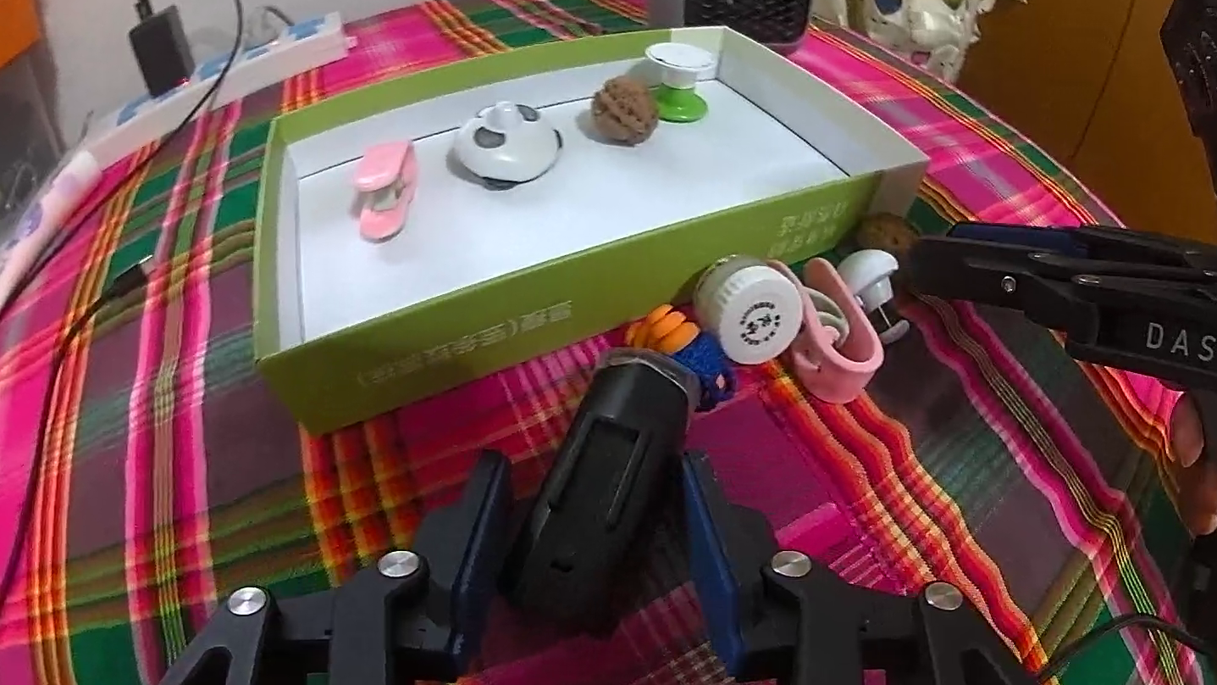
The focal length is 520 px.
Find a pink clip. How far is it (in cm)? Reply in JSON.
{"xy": [388, 169], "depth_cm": 17.0}
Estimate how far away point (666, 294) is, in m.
0.15
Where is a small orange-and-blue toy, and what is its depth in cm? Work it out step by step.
Location: (666, 331)
Opposite edges: (645, 317), (732, 395)
Apparent span = √((732 - 645)² + (395 - 317)²) = 117 px
True span ≈ 3.2 cm
Depth = focal length · true span / apparent span = 520 · 3.2 / 117 = 14.2 cm
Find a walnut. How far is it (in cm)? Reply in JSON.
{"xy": [623, 105], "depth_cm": 20.4}
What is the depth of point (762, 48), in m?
0.23
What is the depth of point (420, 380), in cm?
13.1
